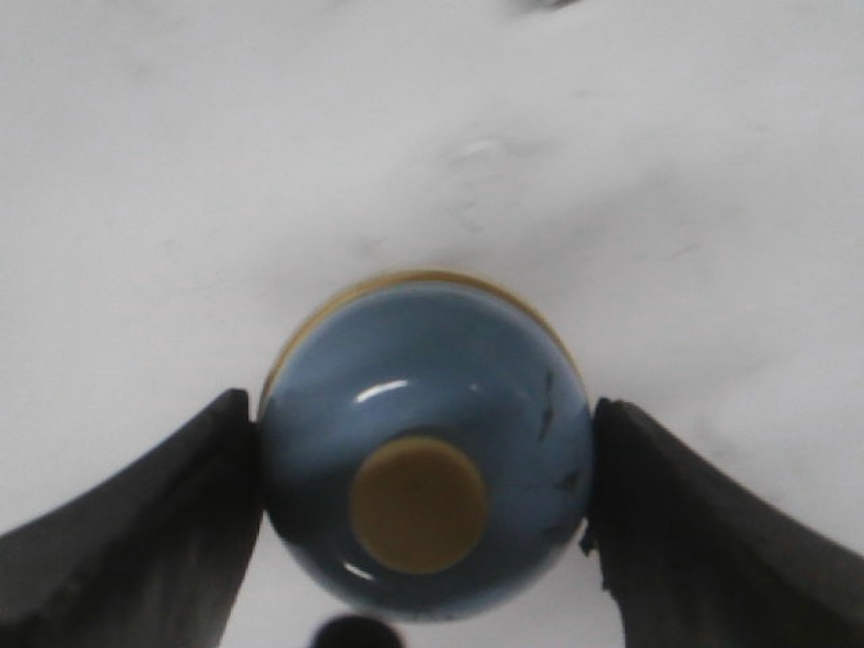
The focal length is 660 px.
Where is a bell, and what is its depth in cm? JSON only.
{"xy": [425, 465], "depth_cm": 9.4}
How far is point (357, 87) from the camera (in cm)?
19.2
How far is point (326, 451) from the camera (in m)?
0.099
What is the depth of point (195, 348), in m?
0.190
